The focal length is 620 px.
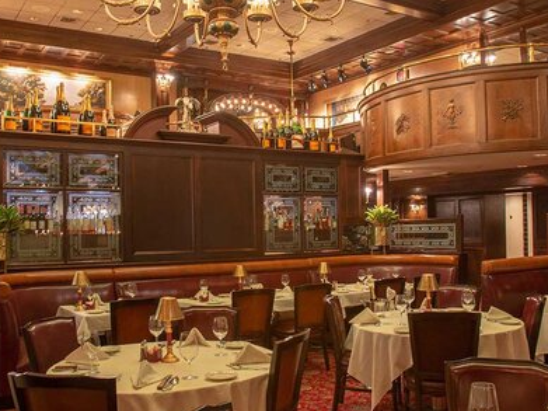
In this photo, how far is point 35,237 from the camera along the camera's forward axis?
24.7 feet

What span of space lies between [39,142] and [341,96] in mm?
10728

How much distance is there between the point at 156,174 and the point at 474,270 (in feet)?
24.9

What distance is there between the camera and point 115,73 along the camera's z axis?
1494cm

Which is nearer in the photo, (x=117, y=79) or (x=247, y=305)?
(x=247, y=305)

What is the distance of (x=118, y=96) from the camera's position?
14991 mm

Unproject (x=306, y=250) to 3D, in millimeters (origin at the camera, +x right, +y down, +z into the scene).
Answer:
(501, 688, 9722)

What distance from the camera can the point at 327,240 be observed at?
1001 cm

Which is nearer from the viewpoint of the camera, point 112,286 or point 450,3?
point 112,286

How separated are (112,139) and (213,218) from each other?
178 cm

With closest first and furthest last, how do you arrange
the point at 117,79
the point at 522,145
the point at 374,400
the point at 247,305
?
the point at 374,400 < the point at 247,305 < the point at 522,145 < the point at 117,79

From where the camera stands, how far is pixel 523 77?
29.6 feet

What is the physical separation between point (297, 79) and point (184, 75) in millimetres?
3071

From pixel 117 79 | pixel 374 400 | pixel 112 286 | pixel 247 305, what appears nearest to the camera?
pixel 374 400

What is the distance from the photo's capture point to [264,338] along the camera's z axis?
5959mm

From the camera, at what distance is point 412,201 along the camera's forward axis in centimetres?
1503

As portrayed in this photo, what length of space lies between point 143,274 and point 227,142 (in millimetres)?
2527

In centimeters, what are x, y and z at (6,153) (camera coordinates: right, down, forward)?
(-317, -62, 727)

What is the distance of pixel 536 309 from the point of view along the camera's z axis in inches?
205

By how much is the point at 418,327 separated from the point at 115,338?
230 centimetres

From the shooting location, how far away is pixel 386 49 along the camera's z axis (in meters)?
14.1

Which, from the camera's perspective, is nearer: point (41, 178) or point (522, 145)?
point (41, 178)

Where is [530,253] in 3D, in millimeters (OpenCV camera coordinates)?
(5436, 993, 13235)
